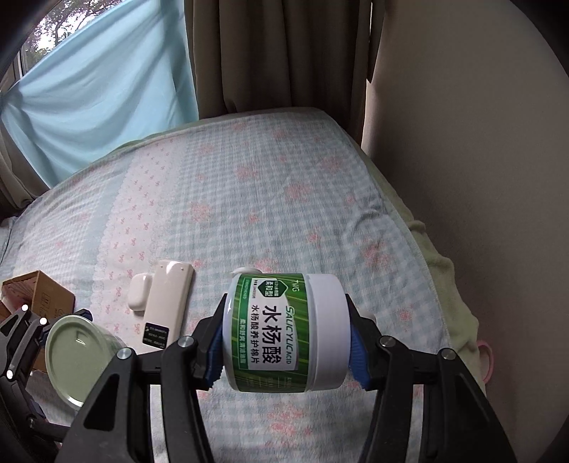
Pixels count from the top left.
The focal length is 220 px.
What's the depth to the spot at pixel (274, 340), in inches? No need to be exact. 3
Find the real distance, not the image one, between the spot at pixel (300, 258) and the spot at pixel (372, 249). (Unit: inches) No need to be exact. 4
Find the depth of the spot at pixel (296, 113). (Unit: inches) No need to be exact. 22
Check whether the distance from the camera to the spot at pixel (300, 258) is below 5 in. no
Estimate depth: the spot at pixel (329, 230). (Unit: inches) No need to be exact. 12
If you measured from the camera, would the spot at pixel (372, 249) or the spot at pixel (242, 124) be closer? spot at pixel (372, 249)
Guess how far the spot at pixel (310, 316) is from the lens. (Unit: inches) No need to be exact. 4
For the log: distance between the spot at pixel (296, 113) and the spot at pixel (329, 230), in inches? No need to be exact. 17
